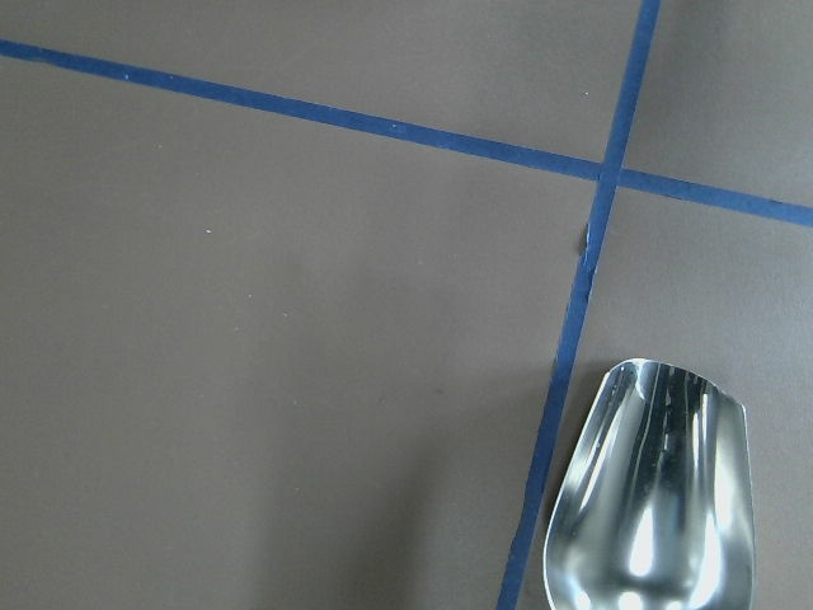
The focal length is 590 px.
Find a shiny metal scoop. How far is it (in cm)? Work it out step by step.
Location: (651, 530)
Edges: (563, 484), (750, 484)
Size in the image = 750 − 563 = 187 px
Physical size ≈ 9.3 cm
Distance from the camera = focal length × physical size ÷ size in the image = 590 × 9.3 ÷ 187 = 29.3 cm
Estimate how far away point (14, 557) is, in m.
0.343
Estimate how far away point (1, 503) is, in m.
0.345
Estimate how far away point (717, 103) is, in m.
0.320
